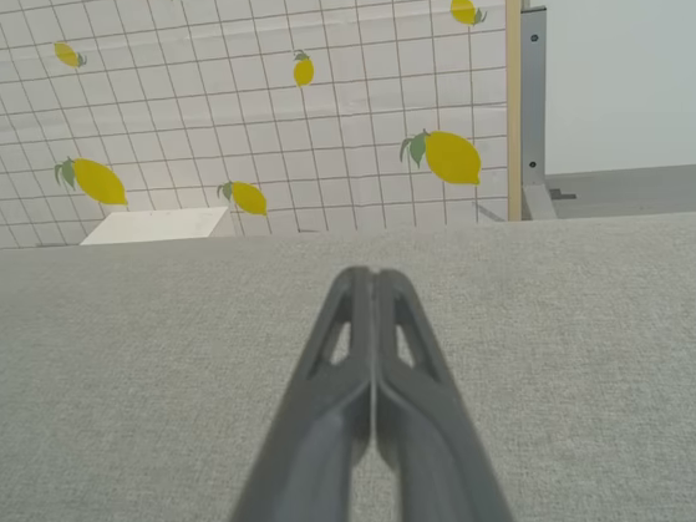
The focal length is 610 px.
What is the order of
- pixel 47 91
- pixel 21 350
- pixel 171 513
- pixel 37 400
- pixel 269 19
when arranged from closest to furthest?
pixel 171 513, pixel 37 400, pixel 21 350, pixel 269 19, pixel 47 91

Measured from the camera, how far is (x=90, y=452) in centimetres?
28.2

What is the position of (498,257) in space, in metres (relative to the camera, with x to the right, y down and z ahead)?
(0.093, -0.002, 0.376)

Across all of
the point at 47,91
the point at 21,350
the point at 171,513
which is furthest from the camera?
the point at 47,91

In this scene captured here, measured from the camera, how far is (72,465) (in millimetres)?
277

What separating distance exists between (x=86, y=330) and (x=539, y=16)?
2.612 feet

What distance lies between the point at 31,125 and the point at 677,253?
3.058ft

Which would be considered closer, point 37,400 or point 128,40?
point 37,400

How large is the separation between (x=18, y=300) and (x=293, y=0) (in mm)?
543

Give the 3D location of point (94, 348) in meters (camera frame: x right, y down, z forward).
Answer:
(-0.143, 0.049, 0.350)

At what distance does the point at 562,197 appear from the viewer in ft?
3.476

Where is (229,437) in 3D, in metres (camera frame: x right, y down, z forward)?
(-0.052, 0.078, 0.278)

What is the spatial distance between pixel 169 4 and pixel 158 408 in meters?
0.678

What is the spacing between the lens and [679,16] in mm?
871

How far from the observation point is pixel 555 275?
0.351m

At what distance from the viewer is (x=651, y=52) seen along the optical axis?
0.905 meters

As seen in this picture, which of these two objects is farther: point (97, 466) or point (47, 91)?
point (47, 91)

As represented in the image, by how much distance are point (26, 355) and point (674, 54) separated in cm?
94.5

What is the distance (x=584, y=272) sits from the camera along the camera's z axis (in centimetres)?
35.0

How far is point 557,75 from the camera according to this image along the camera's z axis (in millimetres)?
946

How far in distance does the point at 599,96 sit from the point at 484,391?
0.817 meters

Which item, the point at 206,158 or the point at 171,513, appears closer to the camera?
the point at 171,513

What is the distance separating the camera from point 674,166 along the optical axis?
3.272 feet
